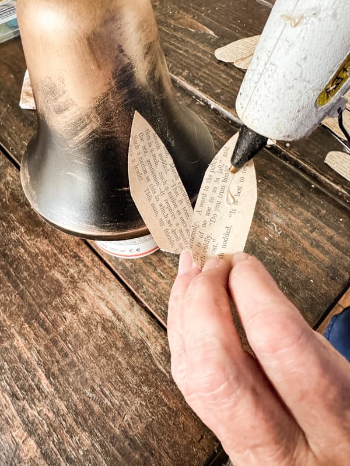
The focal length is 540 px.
Prompt: Which lies at a shorter distance from the camera: the glue gun nozzle near (247, 147) or the spot at pixel (83, 316)?
Response: The glue gun nozzle near (247, 147).

Prompt: Length of the straight line joining the glue gun nozzle near (247, 147) and the paper scrap near (158, 189)?
Response: 1.5 inches.

Prompt: Give the depth of the paper scrap near (158, 189) relative to the camera.
Response: 8.6 inches.

Prompt: Which of the spot at pixel (80, 306) and the spot at pixel (121, 56) is at the front, depth-wise?
Response: The spot at pixel (121, 56).

Prompt: Find the distance between the spot at pixel (119, 22) and the camera.
Response: 7.7 inches.

Prompt: So how far is the spot at pixel (121, 56) from the spot at pixel (83, 316)?
Response: 5.4 inches.

